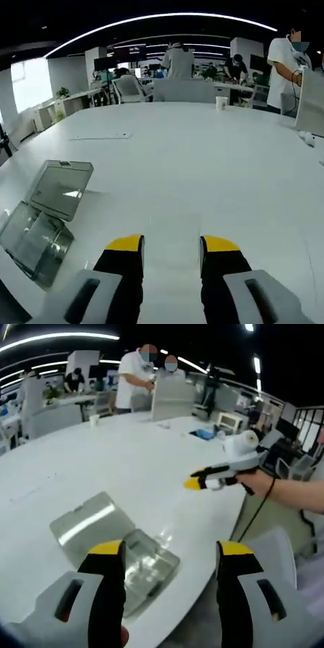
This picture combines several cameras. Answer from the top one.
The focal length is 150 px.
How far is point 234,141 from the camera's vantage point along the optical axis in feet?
1.554

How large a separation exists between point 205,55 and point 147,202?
6797 millimetres

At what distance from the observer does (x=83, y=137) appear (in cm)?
58.4

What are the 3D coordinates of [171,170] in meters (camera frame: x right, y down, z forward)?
(0.022, 0.020, 0.357)

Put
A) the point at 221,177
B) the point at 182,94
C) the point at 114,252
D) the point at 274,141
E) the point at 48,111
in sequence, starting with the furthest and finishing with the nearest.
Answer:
the point at 48,111 > the point at 182,94 > the point at 274,141 > the point at 221,177 > the point at 114,252

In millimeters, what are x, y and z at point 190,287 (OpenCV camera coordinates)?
(36, 161, 144)

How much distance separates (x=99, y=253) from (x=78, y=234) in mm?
59

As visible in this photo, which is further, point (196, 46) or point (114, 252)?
point (196, 46)

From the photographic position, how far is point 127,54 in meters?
2.282

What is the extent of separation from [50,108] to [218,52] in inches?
257.21

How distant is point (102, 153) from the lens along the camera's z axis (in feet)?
1.490

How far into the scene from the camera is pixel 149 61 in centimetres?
543.7

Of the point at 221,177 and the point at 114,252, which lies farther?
the point at 221,177

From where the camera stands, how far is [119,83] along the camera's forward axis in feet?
6.419

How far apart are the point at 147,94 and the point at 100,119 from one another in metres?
1.532

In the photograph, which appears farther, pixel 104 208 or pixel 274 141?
pixel 274 141

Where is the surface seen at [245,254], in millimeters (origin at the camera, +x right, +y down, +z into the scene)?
(125, 137, 171)

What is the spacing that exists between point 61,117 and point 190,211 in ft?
14.290

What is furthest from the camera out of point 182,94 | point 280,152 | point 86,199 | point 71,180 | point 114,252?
point 182,94

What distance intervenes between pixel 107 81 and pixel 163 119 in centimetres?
371.3

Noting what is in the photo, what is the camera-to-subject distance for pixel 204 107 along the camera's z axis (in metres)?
0.882

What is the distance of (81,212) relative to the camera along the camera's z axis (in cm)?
26.0

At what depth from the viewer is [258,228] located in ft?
0.670
